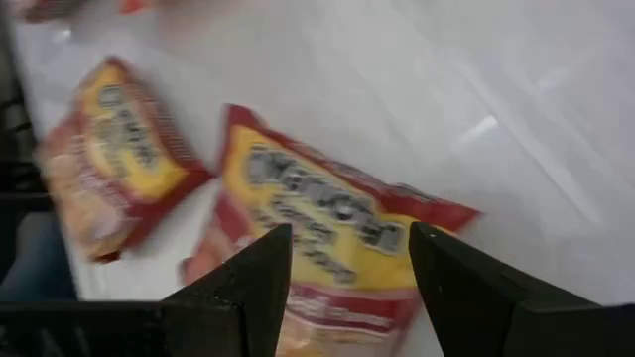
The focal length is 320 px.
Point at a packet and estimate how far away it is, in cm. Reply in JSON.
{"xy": [122, 169], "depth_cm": 22.3}
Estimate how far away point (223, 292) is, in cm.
6.1
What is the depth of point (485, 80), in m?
0.154
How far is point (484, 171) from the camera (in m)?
0.150
